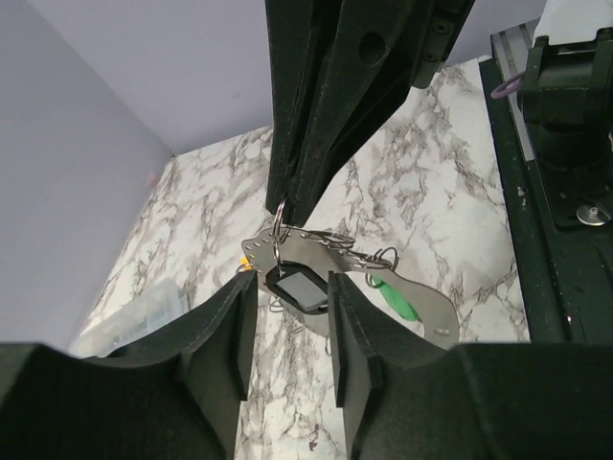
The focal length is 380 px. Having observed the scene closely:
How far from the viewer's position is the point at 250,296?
13.3cm

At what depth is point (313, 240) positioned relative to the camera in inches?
6.35

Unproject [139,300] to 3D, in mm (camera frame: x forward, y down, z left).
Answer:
(572, 101, 261)

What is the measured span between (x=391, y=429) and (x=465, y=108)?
23.17 inches

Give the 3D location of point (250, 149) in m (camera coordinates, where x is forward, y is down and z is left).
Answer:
(0.773, -0.176, 0.122)

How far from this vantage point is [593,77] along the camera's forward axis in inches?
12.30

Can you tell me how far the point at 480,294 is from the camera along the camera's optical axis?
38.8cm

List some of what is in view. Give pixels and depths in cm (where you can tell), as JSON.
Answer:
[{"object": "black fob", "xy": [299, 288], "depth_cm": 17.6}, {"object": "green tag", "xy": [393, 296]}]

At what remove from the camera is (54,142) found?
686 mm

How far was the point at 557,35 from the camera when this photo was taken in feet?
1.071

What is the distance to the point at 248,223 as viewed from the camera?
0.630 m

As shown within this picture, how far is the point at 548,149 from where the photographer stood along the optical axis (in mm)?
409

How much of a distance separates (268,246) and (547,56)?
332 mm

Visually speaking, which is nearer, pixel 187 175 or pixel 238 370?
pixel 238 370

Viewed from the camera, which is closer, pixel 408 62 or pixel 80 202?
pixel 408 62

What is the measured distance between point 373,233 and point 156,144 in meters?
0.651
